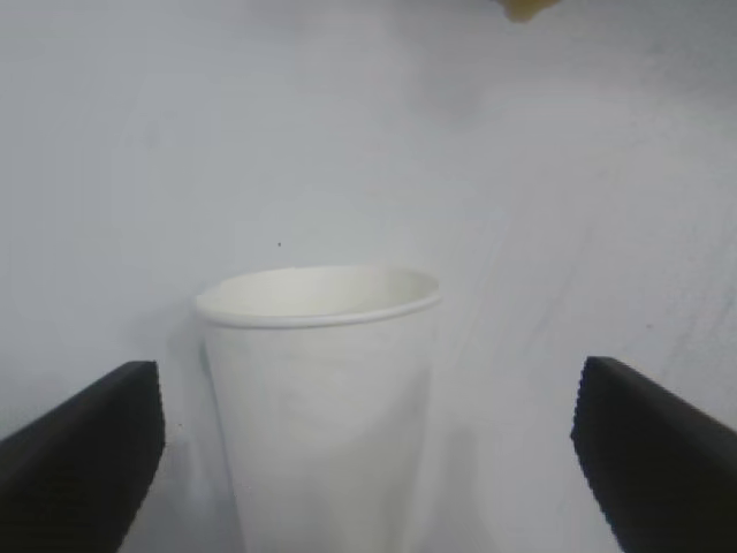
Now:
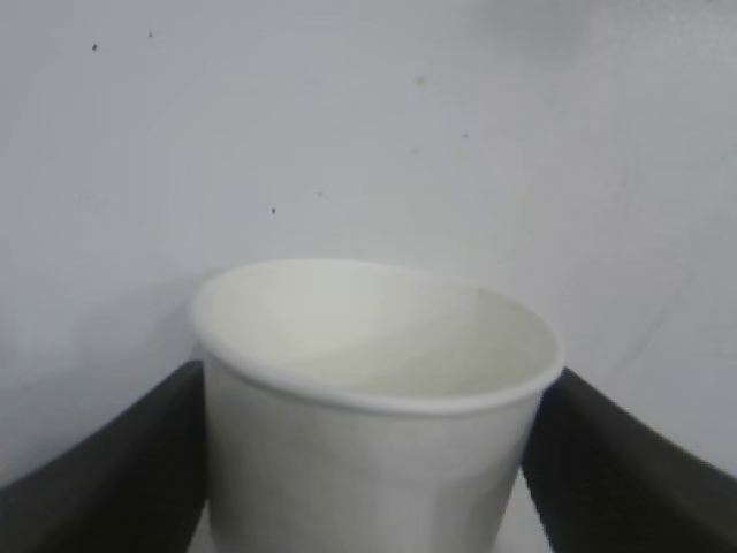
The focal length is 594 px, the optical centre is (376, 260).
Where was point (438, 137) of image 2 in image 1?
[378, 190]
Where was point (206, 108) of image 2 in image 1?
[220, 184]
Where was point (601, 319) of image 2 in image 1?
[502, 306]
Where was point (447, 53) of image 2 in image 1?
[379, 134]
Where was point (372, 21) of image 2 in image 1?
[327, 116]
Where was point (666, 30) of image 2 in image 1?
[523, 106]
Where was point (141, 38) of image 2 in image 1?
[173, 141]
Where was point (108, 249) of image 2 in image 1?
[161, 286]
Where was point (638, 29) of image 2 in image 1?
[505, 107]
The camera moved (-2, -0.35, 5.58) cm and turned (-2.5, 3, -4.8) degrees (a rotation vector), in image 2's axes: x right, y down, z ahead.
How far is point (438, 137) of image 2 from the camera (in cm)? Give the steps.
In image 1: (378, 190)
Lens distortion: small
With the camera's turn undone = (378, 190) rotated by (2.5, -3, 4.8) degrees = (354, 163)
Parallax in x = 354 - 438 = -84 px
Pixels from centre = 354 - 376 = -22 px
Depth = (focal length * move right - pixels from centre * move ahead) / parallax = (594 * (-2) - (-22) * 5.58) / (-84) = (-1188 - (-122.76)) / (-84) = -1065.24 / (-84) = 12.7 cm
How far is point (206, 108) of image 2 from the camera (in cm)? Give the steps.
In image 1: (220, 184)
Lens distortion: small
With the camera's turn undone = (220, 184) rotated by (2.5, -3, 4.8) degrees = (193, 142)
Parallax in y = 142 - 108 = 34 px
Pixels from centre = 142 - 260 = -118 px
Depth = (focal length * move down - pixels from centre * move ahead) / parallax = (594 * (-0.35) - (-118) * 5.58) / 34 = (-207.9 - (-658.44)) / 34 = 450.54 / 34 = 13.3 cm
